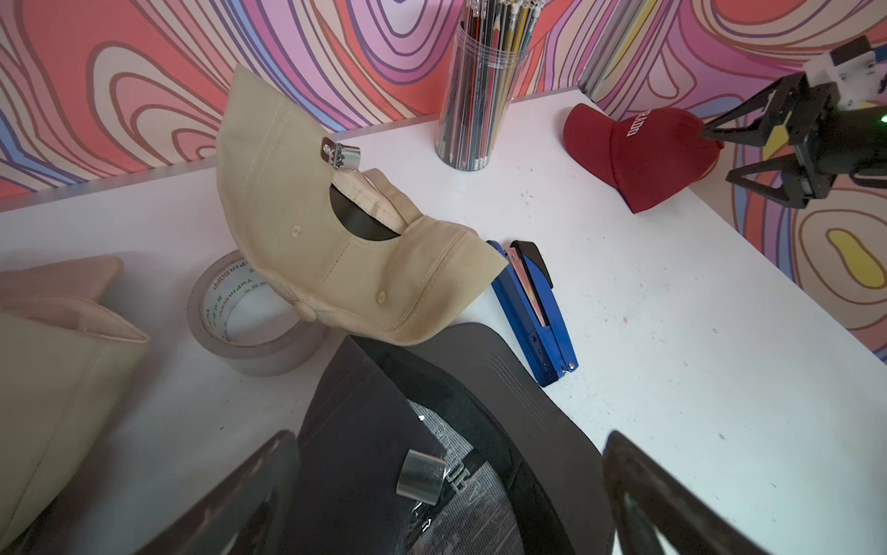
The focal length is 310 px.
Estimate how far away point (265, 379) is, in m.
0.265
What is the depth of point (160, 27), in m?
0.287
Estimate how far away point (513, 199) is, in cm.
44.0
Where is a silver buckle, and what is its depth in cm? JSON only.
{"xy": [340, 155], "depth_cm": 26.8}
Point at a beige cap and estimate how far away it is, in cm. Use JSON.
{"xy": [389, 290], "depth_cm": 25.9}
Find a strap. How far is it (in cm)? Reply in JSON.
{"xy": [404, 206], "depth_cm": 30.5}
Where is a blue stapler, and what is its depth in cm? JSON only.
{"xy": [522, 286], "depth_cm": 33.8}
